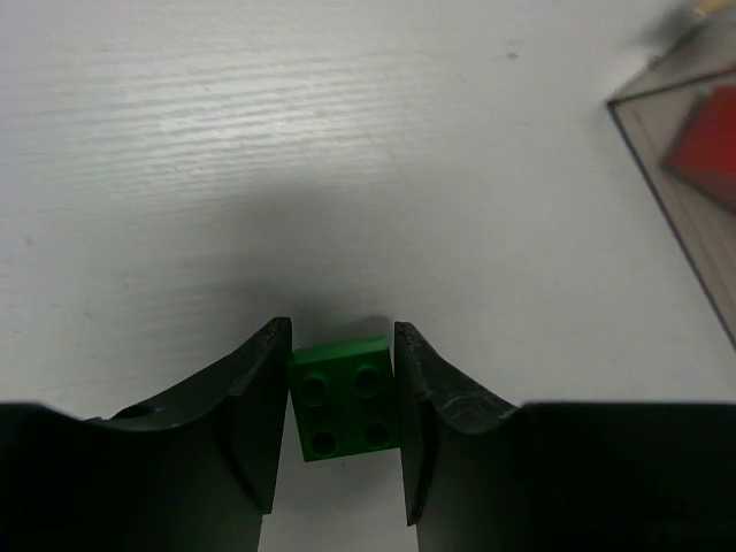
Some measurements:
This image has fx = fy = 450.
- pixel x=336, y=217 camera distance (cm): 15.2
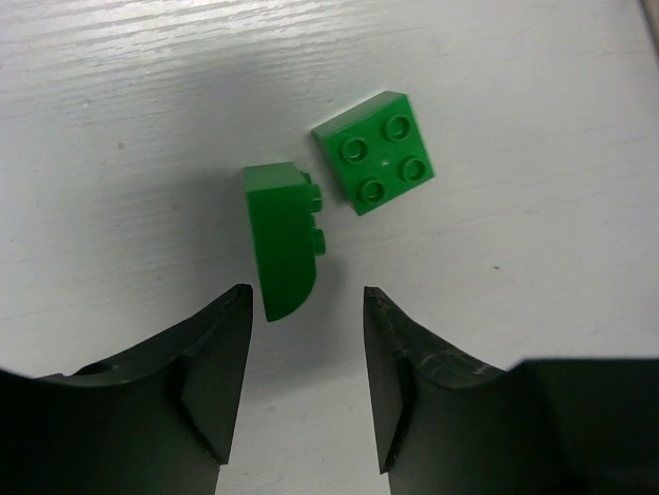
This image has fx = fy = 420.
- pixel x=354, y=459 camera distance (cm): 22.7
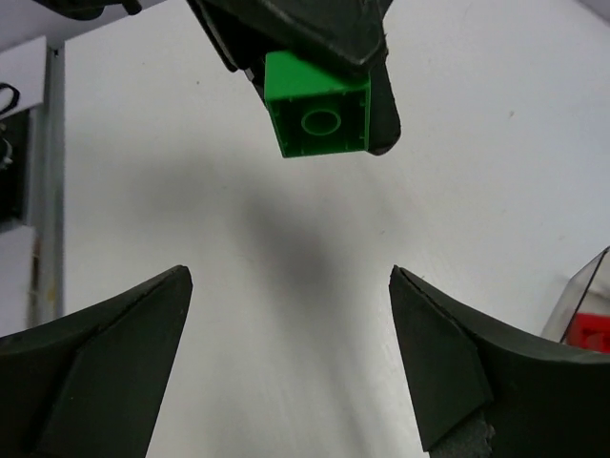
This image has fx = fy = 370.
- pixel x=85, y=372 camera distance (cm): 7.9
